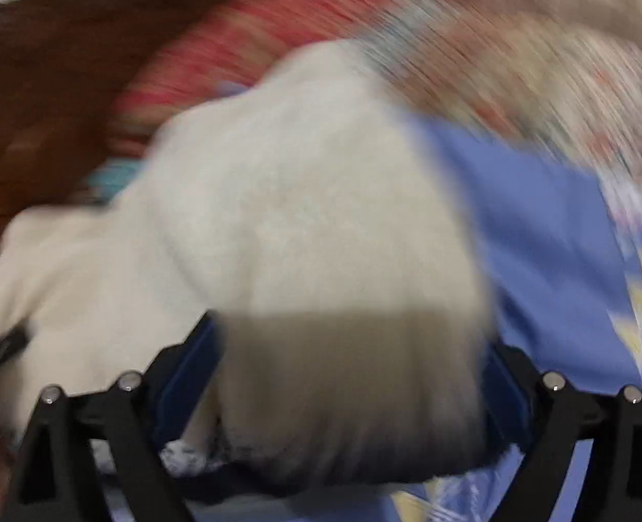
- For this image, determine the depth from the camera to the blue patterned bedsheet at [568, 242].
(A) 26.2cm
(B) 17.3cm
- (A)
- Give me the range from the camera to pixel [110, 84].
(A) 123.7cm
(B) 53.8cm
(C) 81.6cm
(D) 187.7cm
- (B)
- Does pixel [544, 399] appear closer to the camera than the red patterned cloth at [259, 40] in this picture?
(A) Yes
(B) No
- (A)
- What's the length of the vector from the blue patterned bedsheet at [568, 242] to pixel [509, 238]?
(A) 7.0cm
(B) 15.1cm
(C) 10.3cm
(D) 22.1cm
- (A)
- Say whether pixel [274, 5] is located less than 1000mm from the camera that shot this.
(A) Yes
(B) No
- (A)
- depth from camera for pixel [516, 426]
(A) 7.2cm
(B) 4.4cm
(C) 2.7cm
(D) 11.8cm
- (A)
